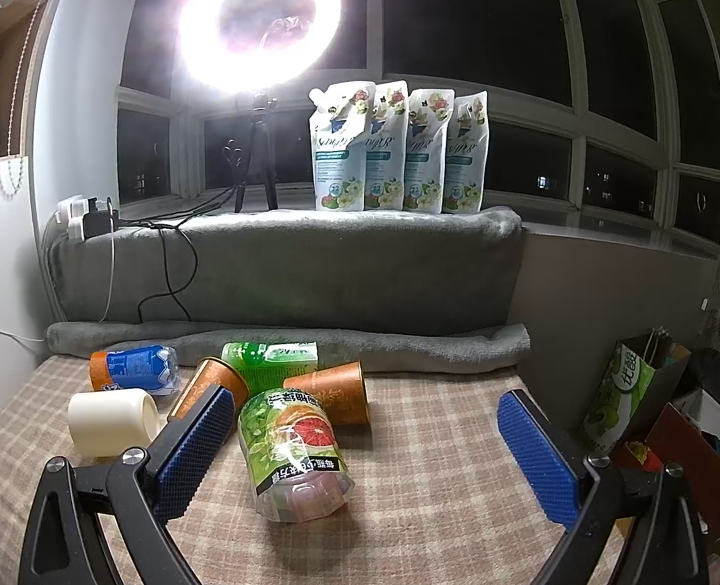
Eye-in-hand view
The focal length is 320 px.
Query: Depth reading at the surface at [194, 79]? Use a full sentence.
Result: Seen from the camera, the surface at [194, 79] lies at a depth of 0.897m.
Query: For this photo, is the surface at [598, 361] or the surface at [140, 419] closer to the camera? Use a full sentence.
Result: Depth-wise, of the surface at [598, 361] and the surface at [140, 419], the nearer is the surface at [140, 419].
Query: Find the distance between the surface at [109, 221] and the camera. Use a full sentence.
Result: The estimated depth of the surface at [109, 221] from the camera is 0.403m.
